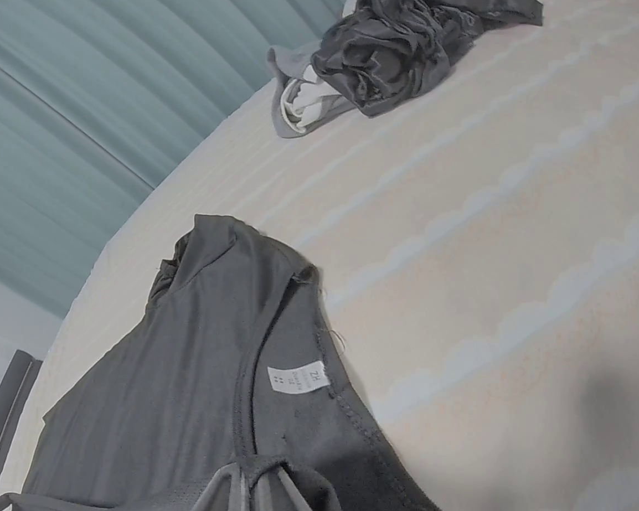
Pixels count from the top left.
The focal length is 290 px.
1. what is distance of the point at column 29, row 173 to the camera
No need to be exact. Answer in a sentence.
In camera coordinates, the point at column 29, row 173 has a depth of 47 in.
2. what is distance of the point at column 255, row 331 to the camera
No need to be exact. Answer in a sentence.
In camera coordinates, the point at column 255, row 331 has a depth of 8 in.
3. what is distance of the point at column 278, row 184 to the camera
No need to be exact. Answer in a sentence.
In camera coordinates, the point at column 278, row 184 has a depth of 14 in.
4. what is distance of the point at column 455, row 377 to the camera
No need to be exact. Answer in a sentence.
In camera coordinates, the point at column 455, row 377 has a depth of 5 in.
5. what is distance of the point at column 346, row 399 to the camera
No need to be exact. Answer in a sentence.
In camera coordinates, the point at column 346, row 399 has a depth of 5 in.
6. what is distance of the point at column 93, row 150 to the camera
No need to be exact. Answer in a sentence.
In camera coordinates, the point at column 93, row 150 has a depth of 51 in.
